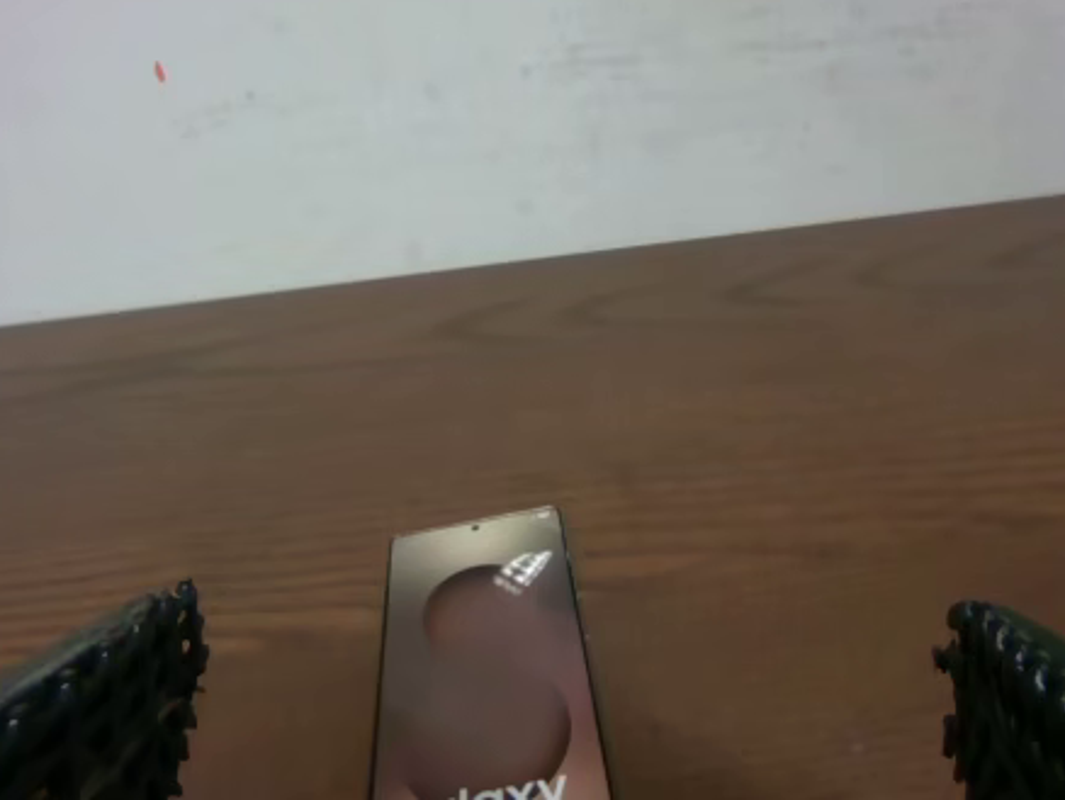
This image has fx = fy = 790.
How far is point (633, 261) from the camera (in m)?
0.606
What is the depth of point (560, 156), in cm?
58.5
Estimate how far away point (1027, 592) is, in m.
0.307
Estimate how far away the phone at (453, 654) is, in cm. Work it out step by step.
Actual size ≈ 7.8 cm
Edges: (382, 654), (584, 654)
Apparent size = 584 − 382 = 202 px
Depth = focal length × actual size / apparent size = 790 × 7.8 / 202 = 30.5 cm
